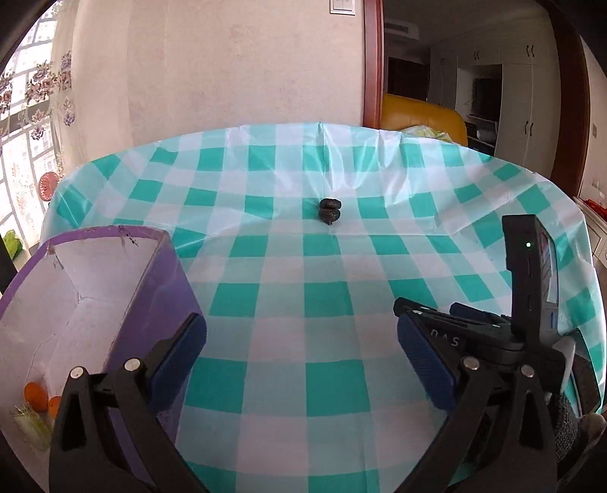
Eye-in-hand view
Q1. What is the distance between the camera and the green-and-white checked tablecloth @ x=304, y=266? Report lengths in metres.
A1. 0.330m

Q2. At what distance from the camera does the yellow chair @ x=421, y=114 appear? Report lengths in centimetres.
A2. 115.1cm

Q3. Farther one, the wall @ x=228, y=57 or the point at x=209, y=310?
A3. The wall @ x=228, y=57

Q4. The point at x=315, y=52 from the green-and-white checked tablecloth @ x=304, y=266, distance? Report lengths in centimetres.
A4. 75.9cm

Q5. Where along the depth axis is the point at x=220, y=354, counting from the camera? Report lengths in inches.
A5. 8.5in

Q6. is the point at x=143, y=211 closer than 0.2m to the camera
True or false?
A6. False

